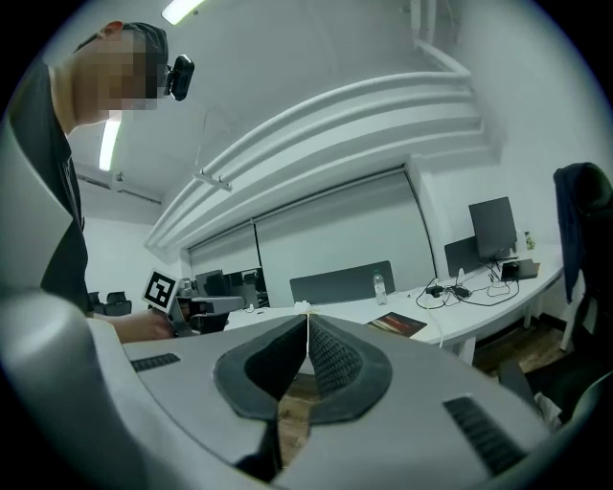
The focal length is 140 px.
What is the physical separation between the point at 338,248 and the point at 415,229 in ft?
2.389

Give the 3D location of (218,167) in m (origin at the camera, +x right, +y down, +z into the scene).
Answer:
(-0.765, -0.652, 1.039)

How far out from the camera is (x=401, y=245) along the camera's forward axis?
1151 mm

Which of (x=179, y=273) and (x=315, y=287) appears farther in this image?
(x=179, y=273)

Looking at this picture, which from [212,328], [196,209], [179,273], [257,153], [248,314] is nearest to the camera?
[212,328]

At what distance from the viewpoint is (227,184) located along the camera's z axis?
51.83 inches

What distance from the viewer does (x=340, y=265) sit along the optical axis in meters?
1.346

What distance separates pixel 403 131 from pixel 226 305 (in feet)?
5.414

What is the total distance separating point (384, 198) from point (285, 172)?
0.979 metres

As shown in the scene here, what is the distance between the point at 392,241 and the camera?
1.185 m

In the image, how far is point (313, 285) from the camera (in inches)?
44.79

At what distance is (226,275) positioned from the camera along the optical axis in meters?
1.916

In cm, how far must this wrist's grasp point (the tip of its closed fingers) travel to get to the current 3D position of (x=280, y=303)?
162.0

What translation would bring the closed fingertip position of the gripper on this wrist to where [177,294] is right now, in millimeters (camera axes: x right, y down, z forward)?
(-241, 43, 104)

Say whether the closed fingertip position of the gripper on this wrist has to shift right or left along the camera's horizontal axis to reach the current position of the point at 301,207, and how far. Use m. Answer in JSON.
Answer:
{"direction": "left", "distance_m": 0.068}

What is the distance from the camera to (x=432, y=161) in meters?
0.889

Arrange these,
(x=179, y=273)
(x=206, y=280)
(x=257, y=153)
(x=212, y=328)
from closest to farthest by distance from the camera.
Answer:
(x=212, y=328) → (x=257, y=153) → (x=206, y=280) → (x=179, y=273)

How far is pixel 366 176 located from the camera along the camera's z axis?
126.8 cm

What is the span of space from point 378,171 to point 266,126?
1051mm

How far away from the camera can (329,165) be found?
1226mm

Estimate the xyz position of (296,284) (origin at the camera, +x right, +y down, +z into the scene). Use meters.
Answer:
(-0.099, 0.346, 1.191)

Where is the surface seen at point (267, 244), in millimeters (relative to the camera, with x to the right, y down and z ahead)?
(-477, 8, 1666)

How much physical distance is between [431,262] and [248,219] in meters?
2.036

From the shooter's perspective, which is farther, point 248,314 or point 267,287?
point 267,287

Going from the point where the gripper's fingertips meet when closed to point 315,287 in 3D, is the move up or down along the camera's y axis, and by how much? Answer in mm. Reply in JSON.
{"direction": "down", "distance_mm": 300}

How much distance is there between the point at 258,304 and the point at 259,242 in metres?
0.740
